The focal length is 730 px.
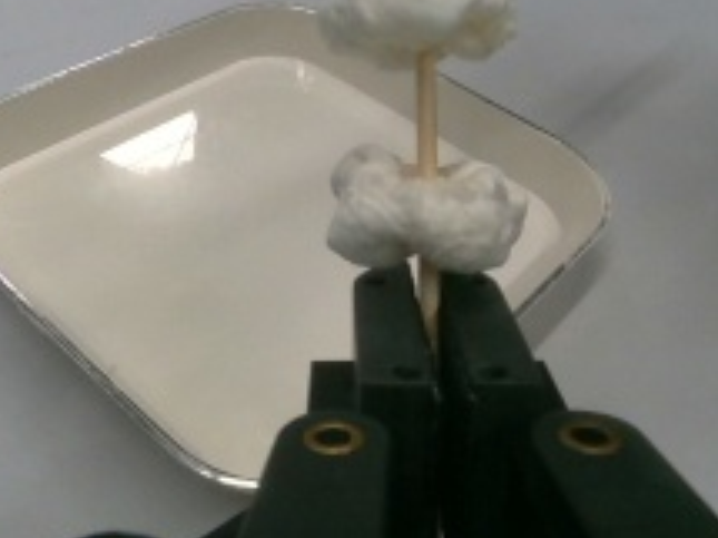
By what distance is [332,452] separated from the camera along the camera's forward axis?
6.8 centimetres

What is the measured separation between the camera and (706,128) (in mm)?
277

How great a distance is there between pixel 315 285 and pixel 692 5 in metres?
0.269

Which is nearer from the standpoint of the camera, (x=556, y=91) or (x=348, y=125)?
(x=348, y=125)

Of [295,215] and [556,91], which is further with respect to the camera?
[556,91]

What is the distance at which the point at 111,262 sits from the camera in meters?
0.192

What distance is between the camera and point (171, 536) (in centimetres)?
14.4

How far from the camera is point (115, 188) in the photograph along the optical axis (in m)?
0.211

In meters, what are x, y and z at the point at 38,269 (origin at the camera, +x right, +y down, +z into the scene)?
(-0.084, 0.000, 0.187)

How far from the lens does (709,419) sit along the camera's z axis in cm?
18.3

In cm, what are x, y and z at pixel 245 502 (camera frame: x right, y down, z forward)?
(-2.4, 4.9, 15.2)

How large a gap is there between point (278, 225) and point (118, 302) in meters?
0.050

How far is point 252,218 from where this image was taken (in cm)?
20.9

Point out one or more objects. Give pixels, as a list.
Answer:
- thin wooden skewer (425, 81)

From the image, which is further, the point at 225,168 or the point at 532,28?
the point at 532,28

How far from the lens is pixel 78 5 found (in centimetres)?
28.3

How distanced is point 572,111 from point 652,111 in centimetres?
3.3

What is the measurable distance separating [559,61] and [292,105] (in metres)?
0.119
